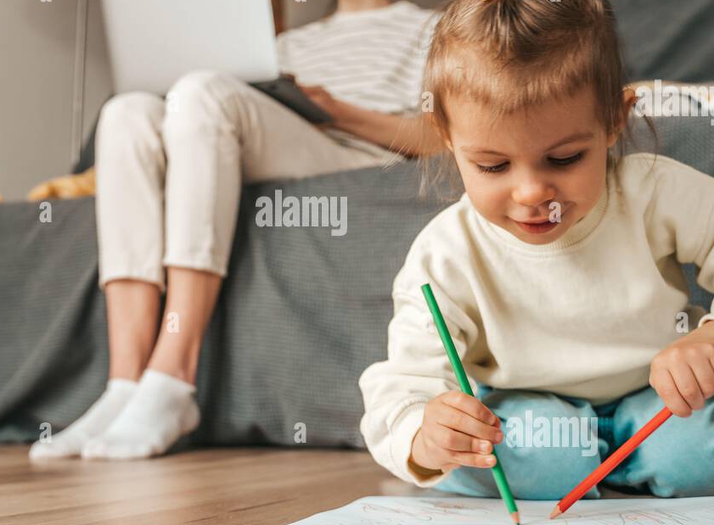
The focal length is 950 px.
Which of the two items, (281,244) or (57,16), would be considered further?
(57,16)

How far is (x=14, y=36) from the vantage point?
2.54m

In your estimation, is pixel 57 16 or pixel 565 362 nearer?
pixel 565 362

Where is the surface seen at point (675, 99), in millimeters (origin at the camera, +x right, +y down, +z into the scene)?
(422, -217, 1292)

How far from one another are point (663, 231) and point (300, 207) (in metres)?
0.65

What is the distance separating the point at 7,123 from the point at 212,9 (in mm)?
1312

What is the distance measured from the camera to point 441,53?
2.50 ft

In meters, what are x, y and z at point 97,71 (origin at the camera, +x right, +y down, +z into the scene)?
(-0.78, -0.58, 2.83)

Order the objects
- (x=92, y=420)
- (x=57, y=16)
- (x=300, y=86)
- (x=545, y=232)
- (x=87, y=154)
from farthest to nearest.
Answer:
(x=57, y=16) → (x=87, y=154) → (x=300, y=86) → (x=92, y=420) → (x=545, y=232)

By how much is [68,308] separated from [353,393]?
51 centimetres

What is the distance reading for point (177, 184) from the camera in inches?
51.6

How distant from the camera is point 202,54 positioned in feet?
4.78

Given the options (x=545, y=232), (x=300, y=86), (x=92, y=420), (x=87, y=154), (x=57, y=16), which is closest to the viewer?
(x=545, y=232)

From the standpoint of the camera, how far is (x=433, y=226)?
88cm

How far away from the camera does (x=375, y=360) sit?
1281 mm

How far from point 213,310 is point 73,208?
346 millimetres

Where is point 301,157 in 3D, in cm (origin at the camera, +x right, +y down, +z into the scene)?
(-8, -16, 144)

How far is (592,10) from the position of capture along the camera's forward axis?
2.46 feet

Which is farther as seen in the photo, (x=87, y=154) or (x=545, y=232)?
(x=87, y=154)

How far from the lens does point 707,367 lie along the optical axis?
68 centimetres

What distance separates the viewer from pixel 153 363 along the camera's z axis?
4.15 ft

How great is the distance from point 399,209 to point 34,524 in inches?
27.7

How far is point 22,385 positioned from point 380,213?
2.15 ft
